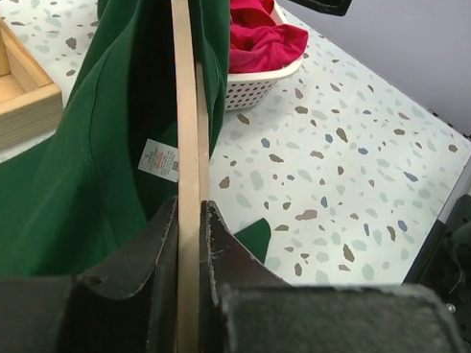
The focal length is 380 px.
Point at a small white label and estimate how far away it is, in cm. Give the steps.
Pixel: (159, 160)
Opposite edges: (156, 176), (167, 145)
Span in pixels = √((167 − 156)² + (176 − 145)²) = 33 px
True span ≈ 2.5 cm
Depth = focal length × true span / span in pixels = 380 × 2.5 / 33 = 28.8 cm
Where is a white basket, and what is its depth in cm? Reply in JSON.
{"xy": [247, 88], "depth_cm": 45.4}
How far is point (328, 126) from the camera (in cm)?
54.1
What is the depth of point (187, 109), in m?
0.13
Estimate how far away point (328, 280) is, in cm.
39.2
